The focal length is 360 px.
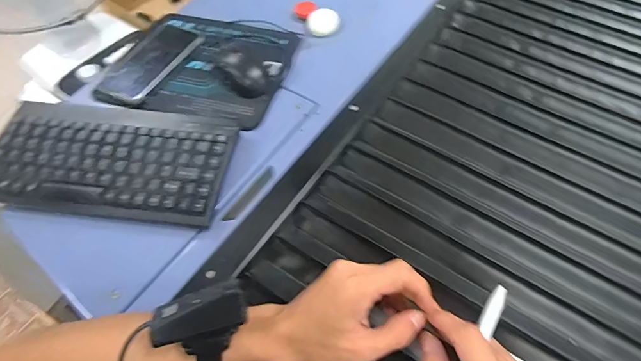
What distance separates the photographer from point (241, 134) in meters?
0.464

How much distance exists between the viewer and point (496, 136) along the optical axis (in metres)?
0.475

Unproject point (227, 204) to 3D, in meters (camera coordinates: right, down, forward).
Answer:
(-0.107, 0.028, 0.419)

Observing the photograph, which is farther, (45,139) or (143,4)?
(143,4)

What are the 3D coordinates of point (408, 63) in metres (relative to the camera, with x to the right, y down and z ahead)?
(0.130, -0.173, 0.531)

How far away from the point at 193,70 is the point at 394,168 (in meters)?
0.334

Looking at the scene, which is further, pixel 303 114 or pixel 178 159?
pixel 303 114

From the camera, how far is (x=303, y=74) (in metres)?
0.539

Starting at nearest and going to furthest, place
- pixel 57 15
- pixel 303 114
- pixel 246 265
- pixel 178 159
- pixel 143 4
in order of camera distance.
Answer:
1. pixel 246 265
2. pixel 178 159
3. pixel 303 114
4. pixel 57 15
5. pixel 143 4

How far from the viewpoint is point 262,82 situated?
1.692 ft

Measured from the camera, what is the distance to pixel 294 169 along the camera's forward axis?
44.6 centimetres

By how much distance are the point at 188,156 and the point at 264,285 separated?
0.579 feet

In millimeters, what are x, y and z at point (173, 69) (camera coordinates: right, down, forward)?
(-215, -163, 540)

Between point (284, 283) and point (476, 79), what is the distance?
0.401 m

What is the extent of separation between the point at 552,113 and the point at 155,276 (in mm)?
547

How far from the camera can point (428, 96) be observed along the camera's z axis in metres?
0.501

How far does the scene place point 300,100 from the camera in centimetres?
50.7

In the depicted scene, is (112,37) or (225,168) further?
(112,37)

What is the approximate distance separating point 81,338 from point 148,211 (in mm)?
140

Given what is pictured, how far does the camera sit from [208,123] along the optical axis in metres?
0.460

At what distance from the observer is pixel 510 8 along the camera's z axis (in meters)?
0.606

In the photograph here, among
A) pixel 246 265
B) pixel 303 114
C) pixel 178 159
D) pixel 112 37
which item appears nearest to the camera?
pixel 246 265

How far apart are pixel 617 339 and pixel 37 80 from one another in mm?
1367
